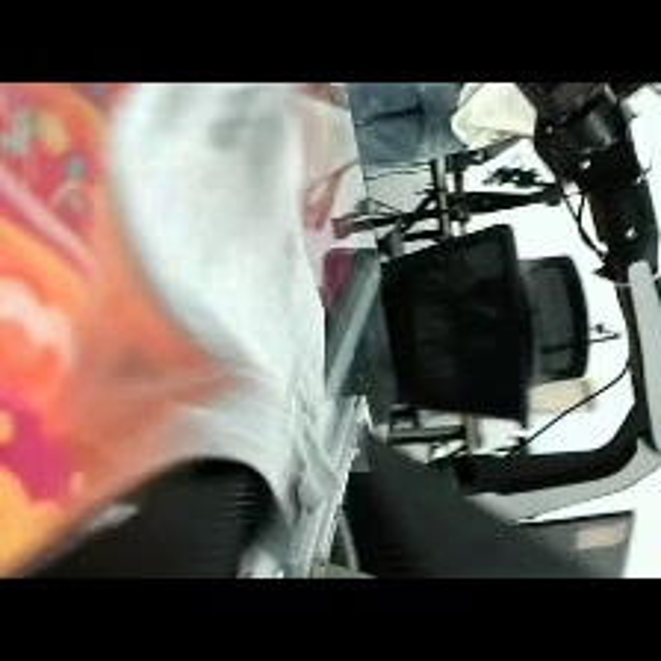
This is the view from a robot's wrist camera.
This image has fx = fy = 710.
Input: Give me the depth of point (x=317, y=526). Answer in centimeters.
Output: 77.7 cm
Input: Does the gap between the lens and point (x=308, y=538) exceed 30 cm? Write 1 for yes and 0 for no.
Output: 1
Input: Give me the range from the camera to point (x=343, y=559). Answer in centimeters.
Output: 83.3 cm
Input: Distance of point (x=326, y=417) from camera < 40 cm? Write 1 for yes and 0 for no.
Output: 0
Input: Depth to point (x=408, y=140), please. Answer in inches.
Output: 94.2 in
